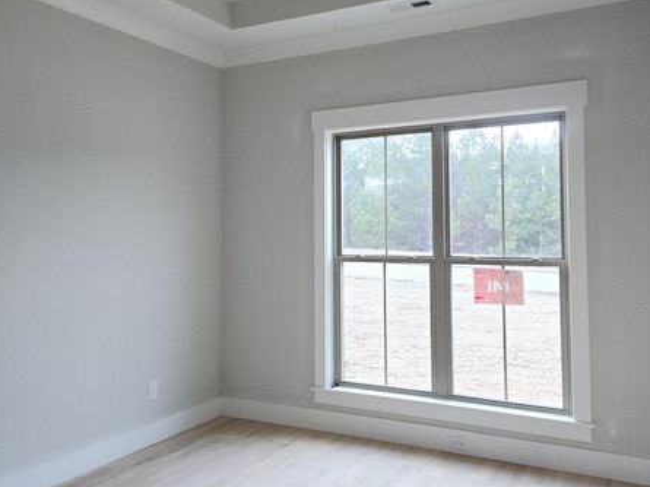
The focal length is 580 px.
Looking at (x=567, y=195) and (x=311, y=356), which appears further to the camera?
(x=311, y=356)

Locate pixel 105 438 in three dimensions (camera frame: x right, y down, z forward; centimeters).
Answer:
(-131, 116, 358)

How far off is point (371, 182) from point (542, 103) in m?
1.27

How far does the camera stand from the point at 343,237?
419cm

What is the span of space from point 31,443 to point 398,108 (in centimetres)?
287

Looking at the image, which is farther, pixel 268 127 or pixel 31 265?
pixel 268 127

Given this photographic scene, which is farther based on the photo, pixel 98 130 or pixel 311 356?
pixel 311 356

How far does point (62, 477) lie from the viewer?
3309mm

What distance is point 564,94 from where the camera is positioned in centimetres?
325

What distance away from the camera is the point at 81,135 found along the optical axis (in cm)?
341

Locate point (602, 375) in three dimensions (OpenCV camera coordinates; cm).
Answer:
(154, 73, 320)

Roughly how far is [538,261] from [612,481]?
49.5 inches

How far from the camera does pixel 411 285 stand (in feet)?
12.9

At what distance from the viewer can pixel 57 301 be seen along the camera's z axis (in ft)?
10.8

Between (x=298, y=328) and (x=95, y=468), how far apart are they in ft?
5.00

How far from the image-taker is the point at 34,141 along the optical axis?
124 inches

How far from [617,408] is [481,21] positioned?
2.38 m

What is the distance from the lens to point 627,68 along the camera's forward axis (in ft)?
10.2

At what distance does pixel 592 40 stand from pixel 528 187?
909mm

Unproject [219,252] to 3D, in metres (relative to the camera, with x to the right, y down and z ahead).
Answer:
(-0.80, 0.06, 4.47)

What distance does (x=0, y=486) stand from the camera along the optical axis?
9.87ft
